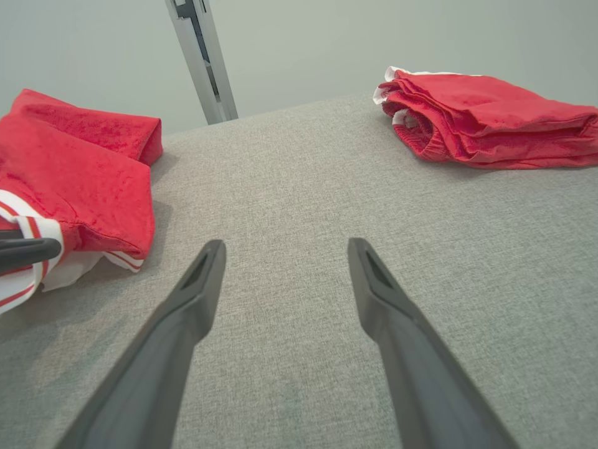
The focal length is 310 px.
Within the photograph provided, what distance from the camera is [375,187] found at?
0.854 feet

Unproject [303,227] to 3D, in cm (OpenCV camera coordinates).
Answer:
(0.3, 0.2, 23.5)

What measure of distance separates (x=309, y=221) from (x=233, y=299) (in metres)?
0.083

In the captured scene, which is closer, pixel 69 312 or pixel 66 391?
pixel 66 391

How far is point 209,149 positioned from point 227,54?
16.28 inches

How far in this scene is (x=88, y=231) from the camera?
0.602 feet

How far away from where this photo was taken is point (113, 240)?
190 millimetres

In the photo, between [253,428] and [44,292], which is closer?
[253,428]

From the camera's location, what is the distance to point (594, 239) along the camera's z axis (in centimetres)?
20.7

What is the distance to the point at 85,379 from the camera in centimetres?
16.7

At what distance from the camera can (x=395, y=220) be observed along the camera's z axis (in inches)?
9.11

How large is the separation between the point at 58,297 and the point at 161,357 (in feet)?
0.677

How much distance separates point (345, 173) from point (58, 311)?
0.249m

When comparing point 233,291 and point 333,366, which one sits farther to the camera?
point 233,291

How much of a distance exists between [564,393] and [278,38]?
70.8 cm

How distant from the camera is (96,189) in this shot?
0.209 metres

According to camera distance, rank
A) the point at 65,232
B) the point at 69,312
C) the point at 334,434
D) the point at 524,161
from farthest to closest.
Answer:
the point at 524,161 > the point at 69,312 > the point at 65,232 > the point at 334,434

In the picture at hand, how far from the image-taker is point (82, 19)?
549 mm

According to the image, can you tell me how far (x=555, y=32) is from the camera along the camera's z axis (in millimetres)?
710

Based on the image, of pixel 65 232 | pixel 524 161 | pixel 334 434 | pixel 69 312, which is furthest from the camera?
pixel 524 161

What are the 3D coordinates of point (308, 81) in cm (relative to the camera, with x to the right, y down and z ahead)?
(2.1, -33.3, 71.4)

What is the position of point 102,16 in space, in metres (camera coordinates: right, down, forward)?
(-0.383, -0.407, 0.554)

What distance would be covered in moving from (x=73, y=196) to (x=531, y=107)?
0.352m
